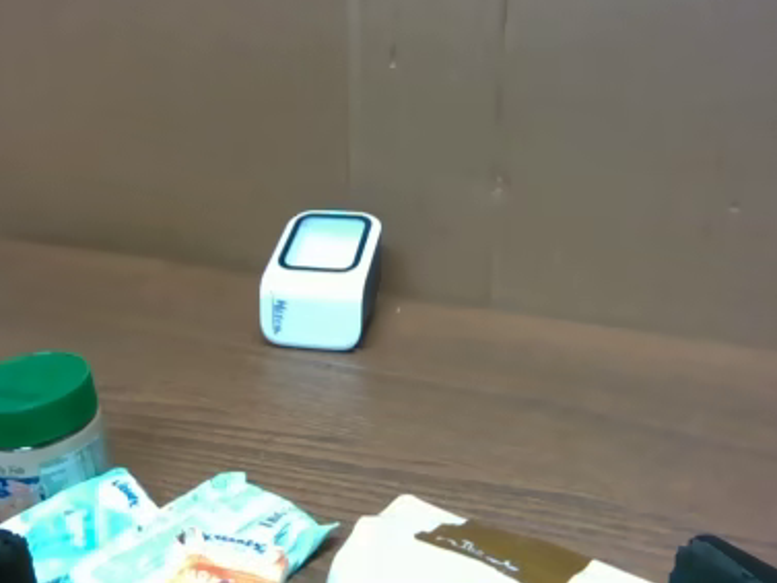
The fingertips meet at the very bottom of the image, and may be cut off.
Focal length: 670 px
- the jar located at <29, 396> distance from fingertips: 0.307 m
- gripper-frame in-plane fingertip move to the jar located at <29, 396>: 0.173 m left; 0.110 m down
